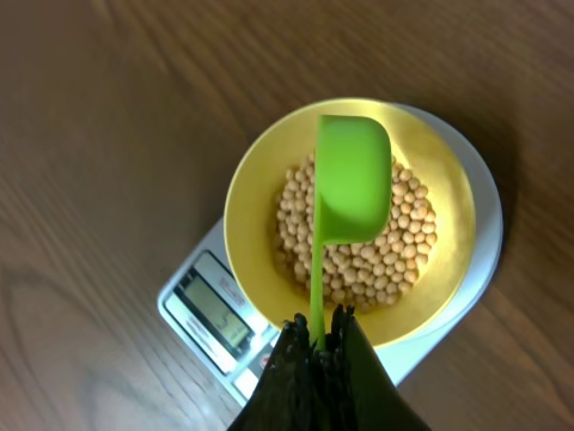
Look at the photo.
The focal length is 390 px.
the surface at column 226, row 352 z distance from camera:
26 cm
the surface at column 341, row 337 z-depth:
8 cm
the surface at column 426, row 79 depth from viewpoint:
26 cm
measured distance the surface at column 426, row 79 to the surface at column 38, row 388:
37 cm
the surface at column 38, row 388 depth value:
32 cm
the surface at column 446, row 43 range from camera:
26 cm
